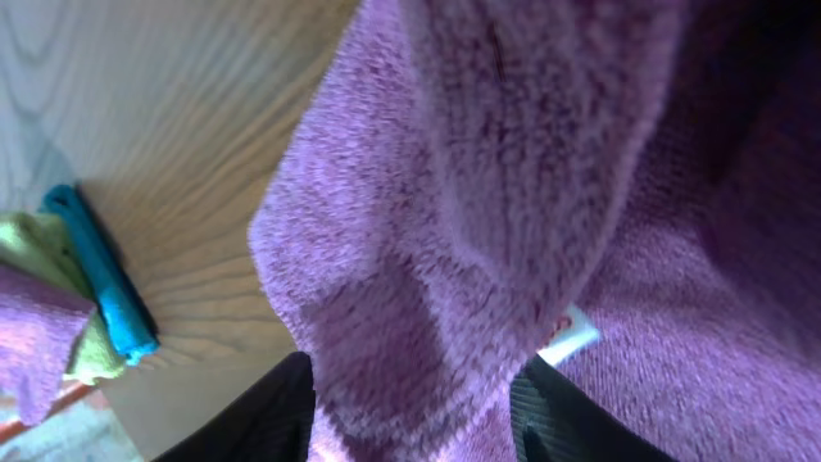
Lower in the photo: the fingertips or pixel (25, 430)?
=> Pixel (25, 430).
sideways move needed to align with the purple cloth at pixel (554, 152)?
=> Right: 3.0cm.
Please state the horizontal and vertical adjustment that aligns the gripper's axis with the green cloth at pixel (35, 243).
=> Left: 27.3cm; down: 6.3cm.
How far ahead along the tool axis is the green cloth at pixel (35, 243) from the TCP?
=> 19.6cm.
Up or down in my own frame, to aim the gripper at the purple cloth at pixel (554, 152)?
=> Up.
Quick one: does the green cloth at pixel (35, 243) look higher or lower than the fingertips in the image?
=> Higher.
